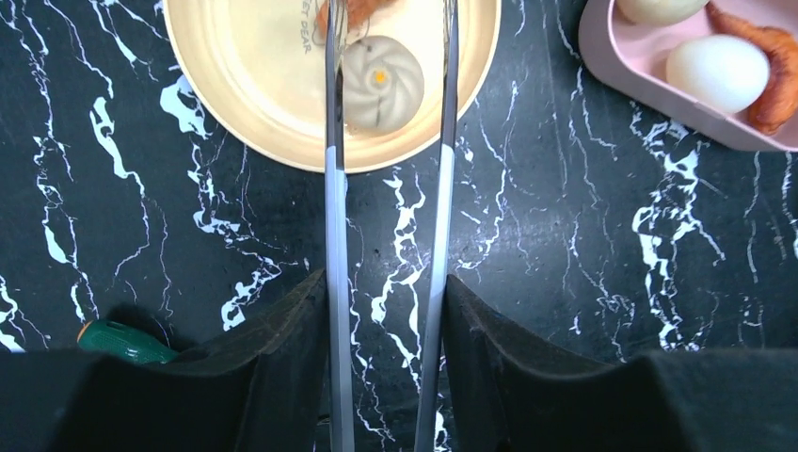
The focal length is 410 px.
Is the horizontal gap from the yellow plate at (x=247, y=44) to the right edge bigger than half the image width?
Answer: yes
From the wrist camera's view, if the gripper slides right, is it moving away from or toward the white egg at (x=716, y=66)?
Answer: toward
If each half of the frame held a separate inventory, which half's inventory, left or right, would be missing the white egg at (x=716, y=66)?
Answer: left
